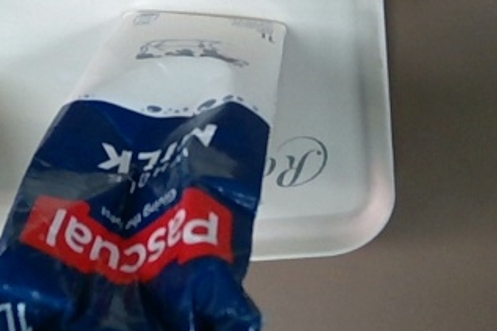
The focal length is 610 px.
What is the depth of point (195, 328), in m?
0.112
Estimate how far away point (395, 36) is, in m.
0.271
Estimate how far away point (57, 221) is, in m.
0.131
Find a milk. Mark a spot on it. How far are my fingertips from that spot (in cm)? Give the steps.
Where the fingertips would meet: at (128, 314), depth ≈ 16.4 cm
Milk: at (134, 232), depth ≈ 13.4 cm
Forward = object depth − fingertip depth = 13.4 − 16.4 = -3.0 cm
Right of the fingertips ≈ 0.3 cm
Down from the fingertips ≈ -2.9 cm
Total distance = √(forward² + right² + down²) = √((-3.0)² + 0.3² + (-2.9)²) = 4.2 cm
